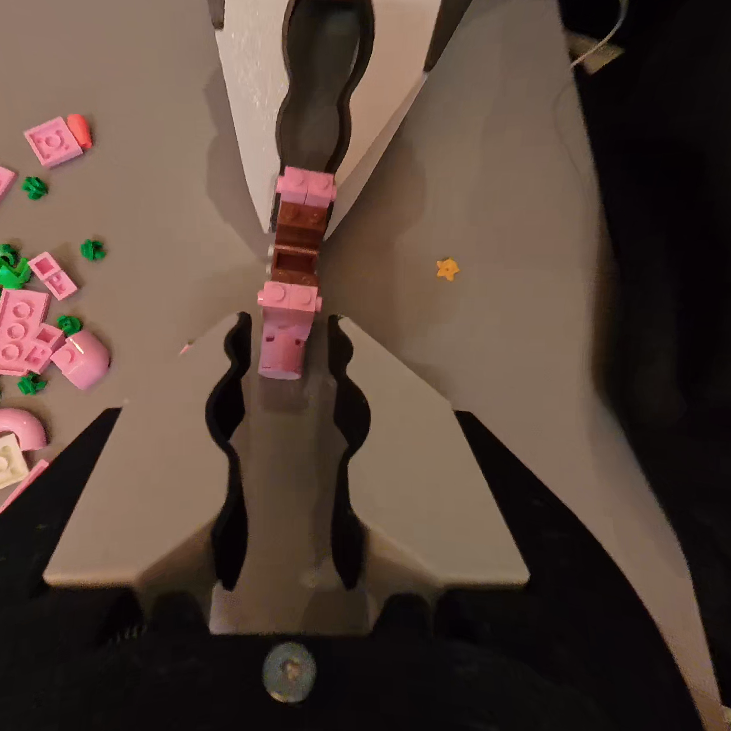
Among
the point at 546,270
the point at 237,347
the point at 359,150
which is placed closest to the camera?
the point at 237,347

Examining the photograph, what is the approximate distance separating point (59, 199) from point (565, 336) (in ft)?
0.72

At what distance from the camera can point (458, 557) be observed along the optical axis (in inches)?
2.73

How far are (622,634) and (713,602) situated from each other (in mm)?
183

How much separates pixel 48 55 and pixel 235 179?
0.310 feet

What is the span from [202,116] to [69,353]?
0.380ft

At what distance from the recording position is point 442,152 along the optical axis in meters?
0.21

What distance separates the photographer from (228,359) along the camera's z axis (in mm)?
106

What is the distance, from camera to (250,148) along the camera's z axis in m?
0.15

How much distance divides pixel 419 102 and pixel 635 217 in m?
0.11

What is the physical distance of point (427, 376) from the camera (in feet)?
0.63

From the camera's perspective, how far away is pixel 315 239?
0.15 m

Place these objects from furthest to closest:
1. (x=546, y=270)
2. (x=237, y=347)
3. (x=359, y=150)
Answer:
1. (x=546, y=270)
2. (x=359, y=150)
3. (x=237, y=347)

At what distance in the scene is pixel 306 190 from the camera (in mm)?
142

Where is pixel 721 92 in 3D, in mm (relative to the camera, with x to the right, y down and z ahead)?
(125, -98, 184)

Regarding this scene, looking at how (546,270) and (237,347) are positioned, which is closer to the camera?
(237,347)

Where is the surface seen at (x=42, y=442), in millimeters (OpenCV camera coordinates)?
(-112, 27, 140)

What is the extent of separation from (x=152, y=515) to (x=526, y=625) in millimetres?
55

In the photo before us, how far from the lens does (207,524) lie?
67 mm

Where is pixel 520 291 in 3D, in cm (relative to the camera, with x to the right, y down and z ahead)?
(6.5, -3.3, 21.1)

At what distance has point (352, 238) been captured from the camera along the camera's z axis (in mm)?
194

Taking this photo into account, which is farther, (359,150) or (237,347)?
(359,150)
